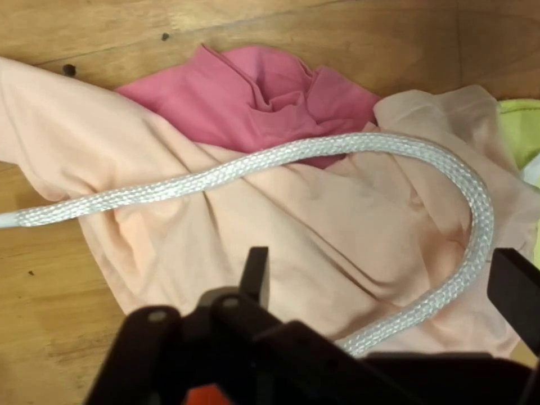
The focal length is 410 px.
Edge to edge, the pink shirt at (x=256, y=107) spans 76 millimetres.
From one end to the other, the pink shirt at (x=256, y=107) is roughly 166 millimetres.
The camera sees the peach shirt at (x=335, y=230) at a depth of 285 millimetres.
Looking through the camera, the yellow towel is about 318 millimetres away.
